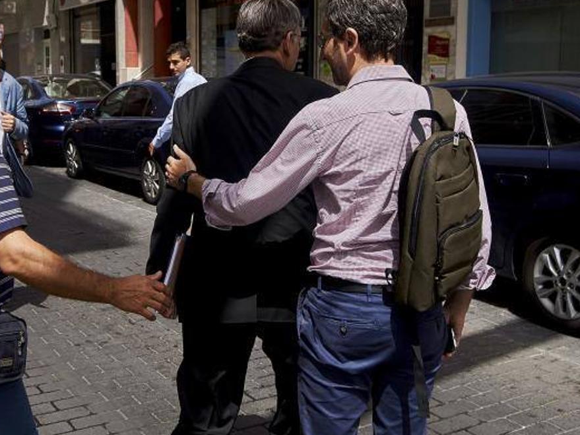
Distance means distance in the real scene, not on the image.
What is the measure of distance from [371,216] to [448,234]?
0.21m

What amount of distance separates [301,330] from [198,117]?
754mm

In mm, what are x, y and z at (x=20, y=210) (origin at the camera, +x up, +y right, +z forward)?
(17, -731, 2262)

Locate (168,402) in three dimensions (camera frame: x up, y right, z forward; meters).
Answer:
(-0.98, -0.64, 4.48)

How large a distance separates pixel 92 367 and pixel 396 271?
3152mm

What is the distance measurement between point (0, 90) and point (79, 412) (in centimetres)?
307

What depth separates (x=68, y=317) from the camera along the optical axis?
236 inches

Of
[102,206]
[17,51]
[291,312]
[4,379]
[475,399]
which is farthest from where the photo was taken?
[17,51]

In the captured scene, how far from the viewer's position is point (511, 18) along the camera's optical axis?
39.3 feet

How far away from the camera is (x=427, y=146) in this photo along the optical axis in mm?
2223

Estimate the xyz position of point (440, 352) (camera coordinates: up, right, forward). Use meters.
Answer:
(-0.39, 0.43, 2.48)

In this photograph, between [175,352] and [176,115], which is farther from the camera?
[175,352]

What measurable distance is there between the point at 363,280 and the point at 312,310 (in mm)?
197

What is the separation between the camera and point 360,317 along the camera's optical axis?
231cm

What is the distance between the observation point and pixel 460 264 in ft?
7.68

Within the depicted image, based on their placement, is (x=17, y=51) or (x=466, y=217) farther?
(x=17, y=51)

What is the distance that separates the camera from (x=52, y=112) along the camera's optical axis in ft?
46.9

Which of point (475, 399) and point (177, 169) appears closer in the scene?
point (177, 169)

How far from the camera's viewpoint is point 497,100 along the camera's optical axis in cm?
639

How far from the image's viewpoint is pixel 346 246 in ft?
7.61

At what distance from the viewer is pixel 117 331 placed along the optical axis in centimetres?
568

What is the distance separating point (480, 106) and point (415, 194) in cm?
450

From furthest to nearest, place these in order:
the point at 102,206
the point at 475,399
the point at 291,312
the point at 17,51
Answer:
the point at 17,51 → the point at 102,206 → the point at 475,399 → the point at 291,312
